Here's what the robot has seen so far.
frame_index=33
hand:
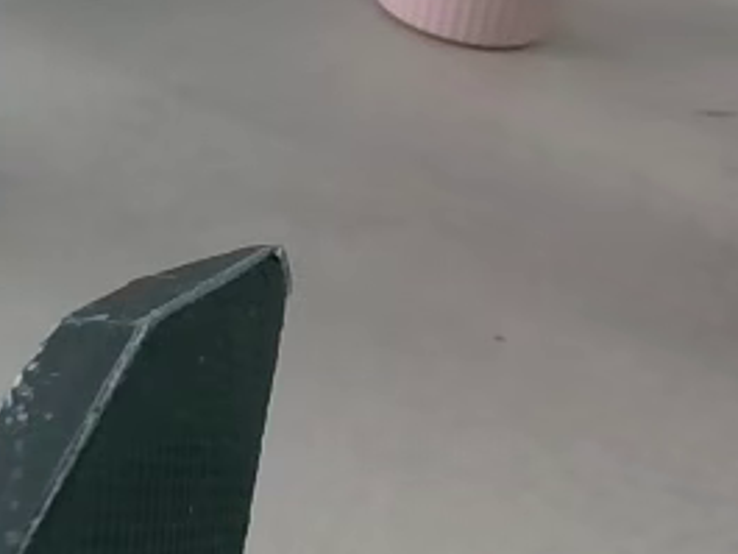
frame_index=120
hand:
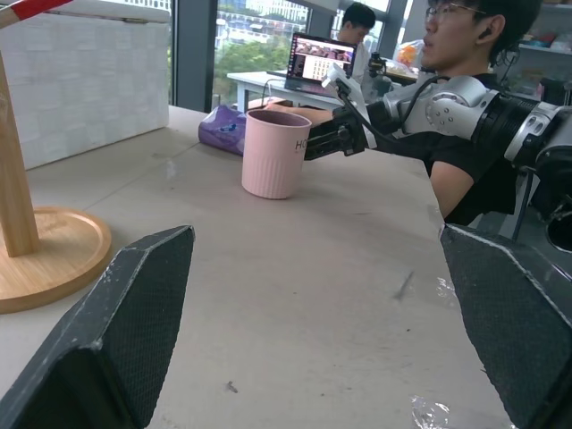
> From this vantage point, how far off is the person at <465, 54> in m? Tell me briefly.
Close to 0.796 m.
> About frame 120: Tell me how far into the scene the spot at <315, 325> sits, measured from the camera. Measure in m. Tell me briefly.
Around 0.269 m.
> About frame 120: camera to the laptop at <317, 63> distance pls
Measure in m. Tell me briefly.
It's roughly 1.528 m from the lens.
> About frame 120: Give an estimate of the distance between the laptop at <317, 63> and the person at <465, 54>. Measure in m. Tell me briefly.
My estimate is 0.836 m.
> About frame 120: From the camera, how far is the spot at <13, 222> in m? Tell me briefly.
Estimated at 0.267 m.
